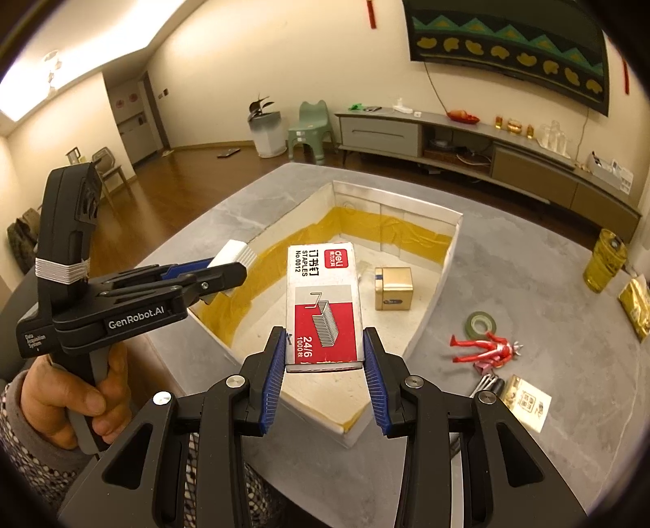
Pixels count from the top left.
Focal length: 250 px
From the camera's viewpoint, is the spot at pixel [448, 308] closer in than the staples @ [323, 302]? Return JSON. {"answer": false}
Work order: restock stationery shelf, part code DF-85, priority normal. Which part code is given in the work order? DF-85
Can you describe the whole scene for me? In a living room with a dark wooden floor, a gripper holds a red and white staples box over a shallow white tray with yellow tape on a grey marble-look table. A person's hand on the left holds another gripper, and a red figure, a roll of green tape and other small items lie on the right of the table. Behind it are a low cabinet, a wall-mounted screen, a green chair and a potted plant.
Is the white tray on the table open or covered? The white tray is open at the top.
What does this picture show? A black gripper holds a small red and white box of staples above a grey table in a living room, with a second hand-held gripper at the left.
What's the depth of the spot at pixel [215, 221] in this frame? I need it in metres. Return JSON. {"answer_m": 0.625}
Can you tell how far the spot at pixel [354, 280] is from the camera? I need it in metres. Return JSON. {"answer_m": 0.130}
